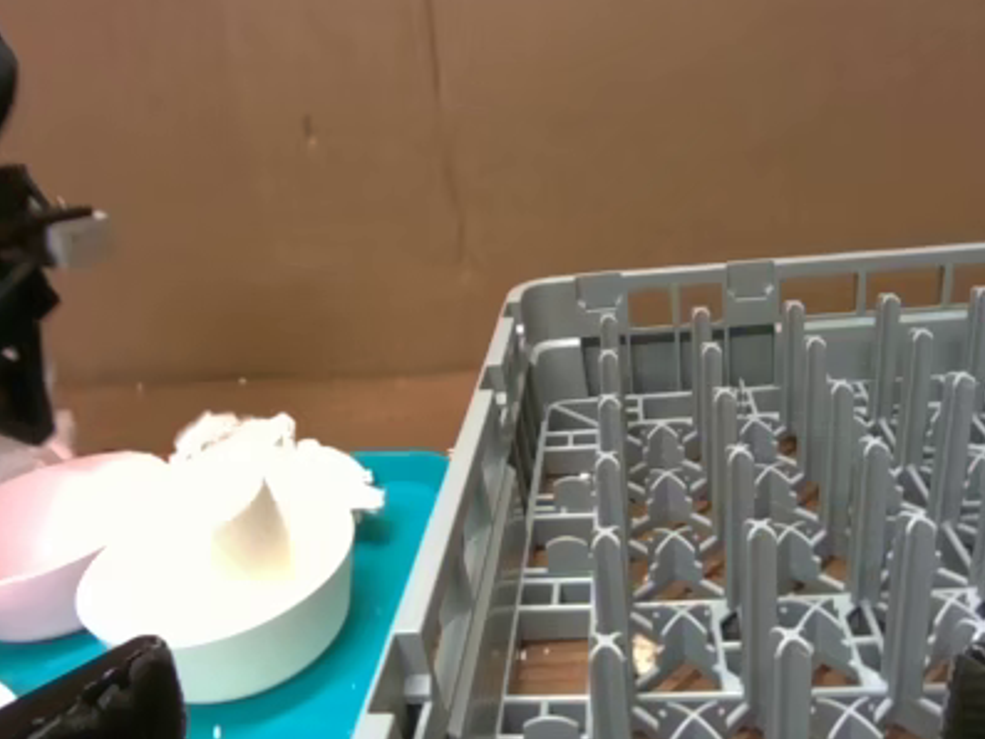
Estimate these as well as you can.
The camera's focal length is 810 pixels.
[INFO] the grey dish rack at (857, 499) ahead of fingertips along the gripper's axis: 22.6 cm.
[INFO] the grey dish rack sideways distance from gripper: 12.7 cm to the right.
